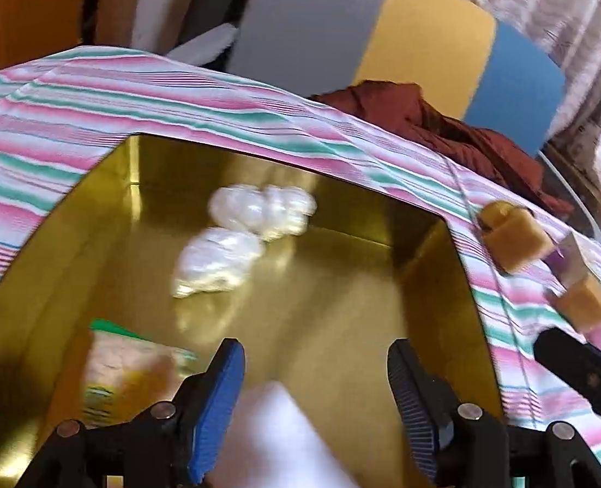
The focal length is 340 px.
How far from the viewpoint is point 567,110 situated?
97.2cm

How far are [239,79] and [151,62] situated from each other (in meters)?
0.15

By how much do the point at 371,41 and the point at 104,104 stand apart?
2.540 ft

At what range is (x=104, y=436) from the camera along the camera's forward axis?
6.6 centimetres

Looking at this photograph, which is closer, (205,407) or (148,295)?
(205,407)

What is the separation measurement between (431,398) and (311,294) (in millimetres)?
157

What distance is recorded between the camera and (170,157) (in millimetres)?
245

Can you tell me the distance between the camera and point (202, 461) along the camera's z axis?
67 mm

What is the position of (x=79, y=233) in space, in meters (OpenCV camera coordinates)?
(-0.148, -0.008, 0.189)

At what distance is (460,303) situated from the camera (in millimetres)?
211

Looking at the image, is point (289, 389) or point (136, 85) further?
point (136, 85)

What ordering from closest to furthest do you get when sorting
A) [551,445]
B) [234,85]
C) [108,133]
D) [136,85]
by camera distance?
1. [551,445]
2. [108,133]
3. [136,85]
4. [234,85]

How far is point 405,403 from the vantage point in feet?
0.30

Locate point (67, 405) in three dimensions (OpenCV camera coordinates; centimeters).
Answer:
(-12.7, 8.5, 13.3)

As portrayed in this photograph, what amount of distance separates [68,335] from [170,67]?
435 mm

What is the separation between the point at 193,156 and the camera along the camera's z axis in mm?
245

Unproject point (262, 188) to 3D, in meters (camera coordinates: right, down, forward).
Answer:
(-0.030, -0.044, 0.262)

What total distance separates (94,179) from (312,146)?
0.769 feet

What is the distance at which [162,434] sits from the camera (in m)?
0.07

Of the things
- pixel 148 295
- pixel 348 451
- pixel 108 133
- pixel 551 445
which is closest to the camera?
pixel 551 445

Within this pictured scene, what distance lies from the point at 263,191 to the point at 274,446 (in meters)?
0.17

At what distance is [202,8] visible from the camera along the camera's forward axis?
83.6 cm

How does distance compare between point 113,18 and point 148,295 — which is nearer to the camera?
point 148,295
